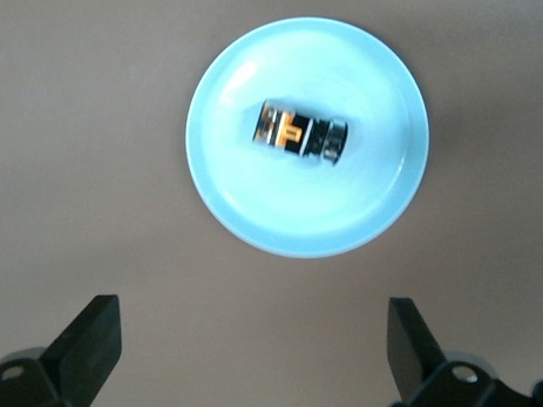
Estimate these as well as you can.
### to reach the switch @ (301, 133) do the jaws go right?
yes

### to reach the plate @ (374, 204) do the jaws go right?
yes

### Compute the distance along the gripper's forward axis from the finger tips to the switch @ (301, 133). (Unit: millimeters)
167 mm from the fingertips.

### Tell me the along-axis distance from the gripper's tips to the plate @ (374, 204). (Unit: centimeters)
Still 20.2 cm.

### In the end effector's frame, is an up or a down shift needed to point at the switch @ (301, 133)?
Move up.

